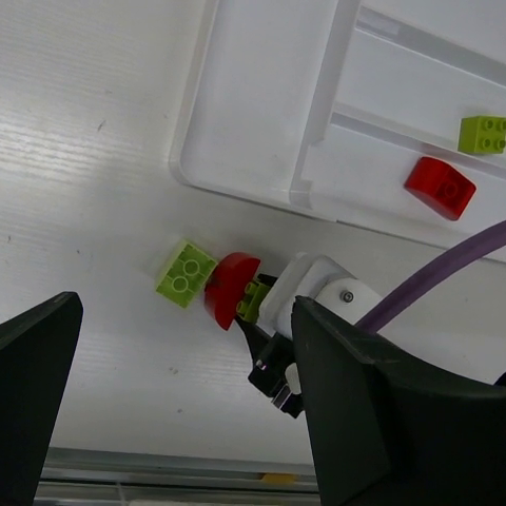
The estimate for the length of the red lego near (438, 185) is 0.06 meters.
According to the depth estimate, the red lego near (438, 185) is 0.36 meters from the camera.
